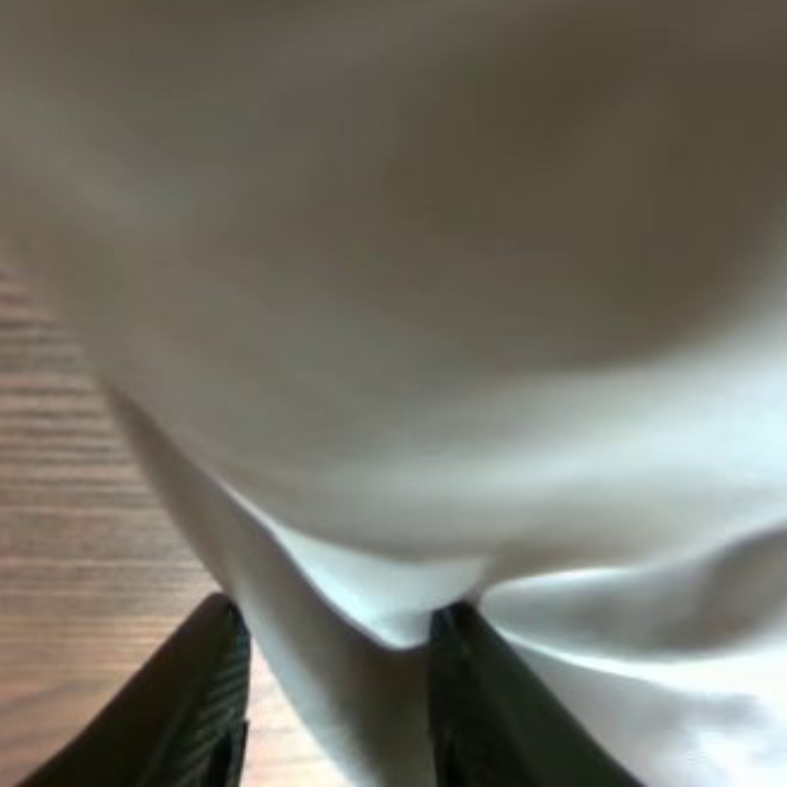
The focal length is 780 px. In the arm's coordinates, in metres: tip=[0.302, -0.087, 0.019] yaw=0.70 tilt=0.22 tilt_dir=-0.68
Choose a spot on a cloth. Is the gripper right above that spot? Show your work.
Cloth: pixel (559, 239)
Going straight down, the gripper lands at: (333, 506)
Error right in the image ≈ 0.026 m
Error up in the image ≈ 0.041 m
Image right, in the arm's axes = (cos(yaw), sin(yaw)) = (cos(0.70), sin(0.70)) = (0.765, 0.644)
Image up, in the arm's axes = (-sin(yaw), cos(yaw)) = (-0.644, 0.765)
Move = error right × image right + error up × image up = 0.026 × (0.765, 0.644) + 0.041 × (-0.644, 0.765) = (-0.007, 0.048) m
Target = tip + move = (0.302, -0.087) + (-0.007, 0.048) = (0.295, -0.039) m
Distance to move = √((-0.007)² + 0.048²) = 0.049 m
Lined up (within 0.02 m)? 0.049 ≥ 0.02, so no
